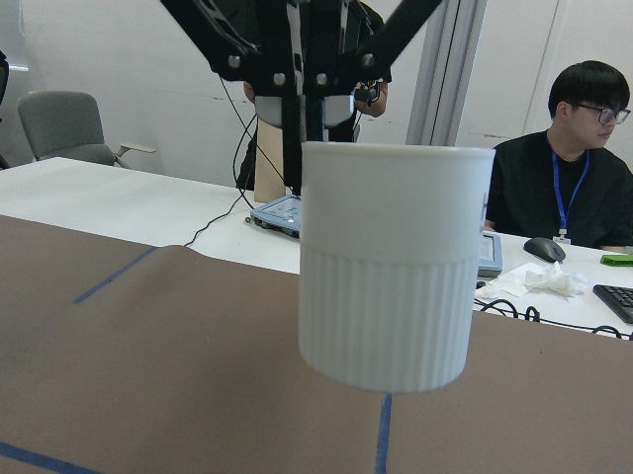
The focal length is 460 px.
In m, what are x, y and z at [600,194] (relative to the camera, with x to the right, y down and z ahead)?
(0.892, -0.131, 1.438)

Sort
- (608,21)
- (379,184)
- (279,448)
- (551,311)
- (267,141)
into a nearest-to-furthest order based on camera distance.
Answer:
(379,184)
(279,448)
(551,311)
(267,141)
(608,21)

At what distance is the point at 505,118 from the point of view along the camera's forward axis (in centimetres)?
233.2

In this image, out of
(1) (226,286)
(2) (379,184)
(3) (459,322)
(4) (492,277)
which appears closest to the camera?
(2) (379,184)

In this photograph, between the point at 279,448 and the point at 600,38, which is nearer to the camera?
the point at 279,448

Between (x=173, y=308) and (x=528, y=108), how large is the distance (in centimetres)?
223.3

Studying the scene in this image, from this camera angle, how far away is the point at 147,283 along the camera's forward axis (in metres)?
0.64

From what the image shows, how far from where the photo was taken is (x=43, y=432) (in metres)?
0.39

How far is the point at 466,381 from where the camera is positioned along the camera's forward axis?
1.691 feet

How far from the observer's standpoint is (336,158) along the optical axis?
0.563ft

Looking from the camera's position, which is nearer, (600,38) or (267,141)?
(267,141)

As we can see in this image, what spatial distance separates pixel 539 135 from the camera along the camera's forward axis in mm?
1520

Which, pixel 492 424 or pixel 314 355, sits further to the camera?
pixel 492 424

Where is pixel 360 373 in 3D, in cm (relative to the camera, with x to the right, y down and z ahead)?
(1.8, 5.7, 18.7)

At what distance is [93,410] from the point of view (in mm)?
419

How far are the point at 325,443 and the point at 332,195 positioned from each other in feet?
1.02

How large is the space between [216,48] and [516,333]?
57.5 centimetres

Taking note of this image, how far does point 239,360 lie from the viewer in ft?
1.66

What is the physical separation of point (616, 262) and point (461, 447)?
0.98 metres

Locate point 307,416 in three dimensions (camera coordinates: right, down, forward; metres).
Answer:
(-0.010, 0.174, 0.440)

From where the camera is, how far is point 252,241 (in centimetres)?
106.9

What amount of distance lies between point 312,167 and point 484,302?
31.67 inches

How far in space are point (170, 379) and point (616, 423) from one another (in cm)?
46.6
